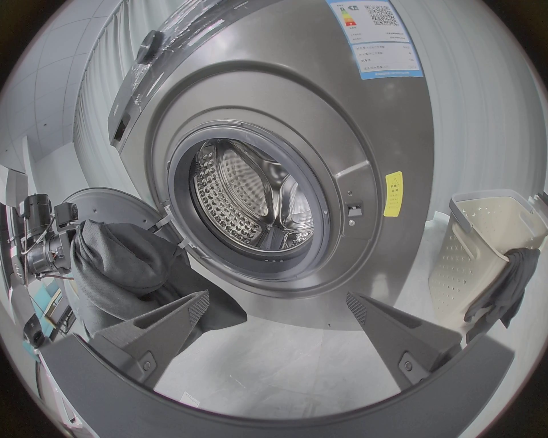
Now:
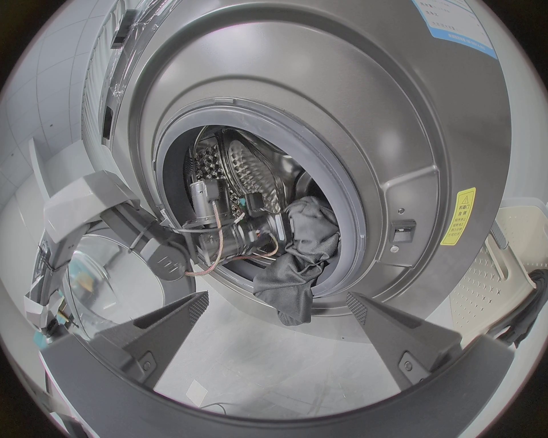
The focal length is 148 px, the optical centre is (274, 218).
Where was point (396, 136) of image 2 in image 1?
[338, 145]
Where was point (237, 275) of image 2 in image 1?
[232, 265]
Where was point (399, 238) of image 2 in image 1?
[353, 213]
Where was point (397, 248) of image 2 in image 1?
[353, 222]
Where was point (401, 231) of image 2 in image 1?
[353, 208]
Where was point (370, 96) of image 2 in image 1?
[321, 122]
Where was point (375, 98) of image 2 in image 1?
[324, 123]
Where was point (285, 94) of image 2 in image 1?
[272, 121]
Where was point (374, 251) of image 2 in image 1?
[338, 226]
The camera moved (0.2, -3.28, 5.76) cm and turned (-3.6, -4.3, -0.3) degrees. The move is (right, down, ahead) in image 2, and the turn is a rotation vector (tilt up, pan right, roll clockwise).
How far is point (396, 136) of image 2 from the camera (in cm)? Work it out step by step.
Match in image 1: (338, 145)
Lens distortion: too large to triangulate
Estimated depth ~ 6.7 cm
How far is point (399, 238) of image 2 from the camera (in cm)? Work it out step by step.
Match in image 1: (353, 213)
Lens distortion: too large to triangulate
Estimated depth ~ 10.6 cm
